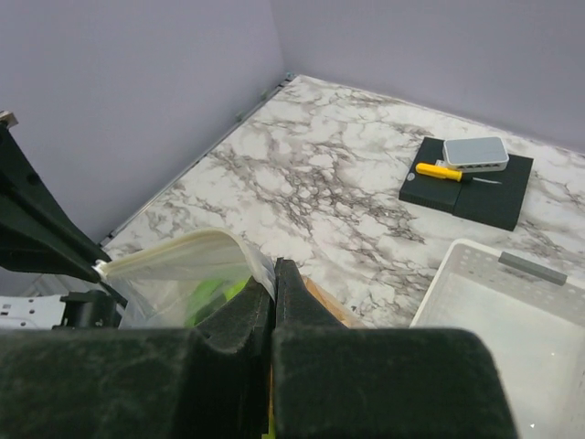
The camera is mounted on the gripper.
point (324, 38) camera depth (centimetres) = 88.6
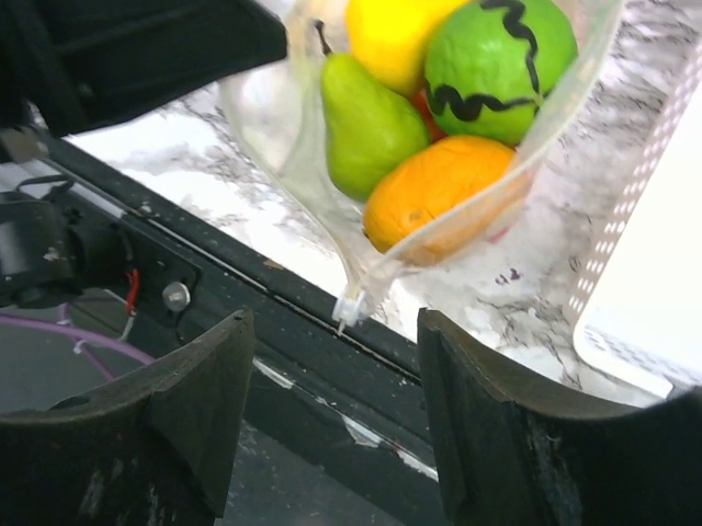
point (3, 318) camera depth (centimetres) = 49.7
